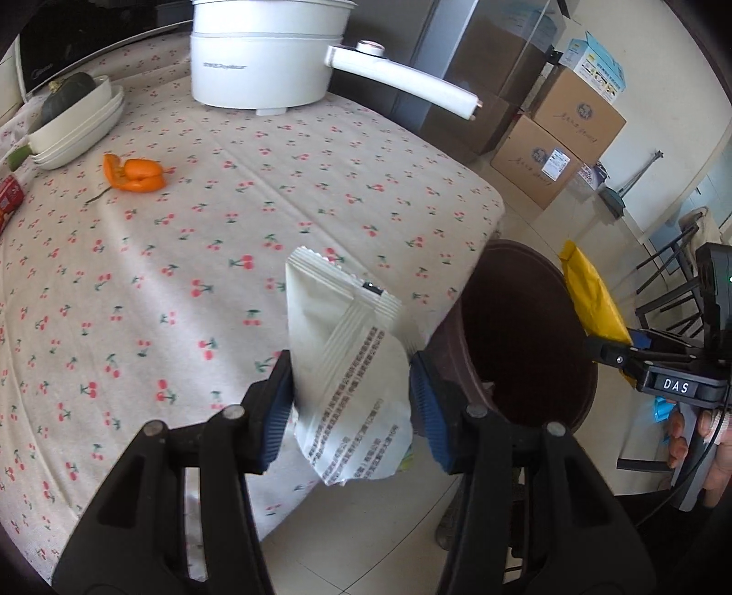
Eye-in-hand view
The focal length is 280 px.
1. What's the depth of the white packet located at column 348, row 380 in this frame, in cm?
around 9.9 cm
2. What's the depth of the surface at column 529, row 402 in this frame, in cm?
around 36.2 cm
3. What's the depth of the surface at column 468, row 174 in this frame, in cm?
around 34.1 cm
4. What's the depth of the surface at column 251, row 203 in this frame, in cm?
around 22.0 cm
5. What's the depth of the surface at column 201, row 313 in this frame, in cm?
around 16.1 cm
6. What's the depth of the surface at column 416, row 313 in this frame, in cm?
around 19.5 cm
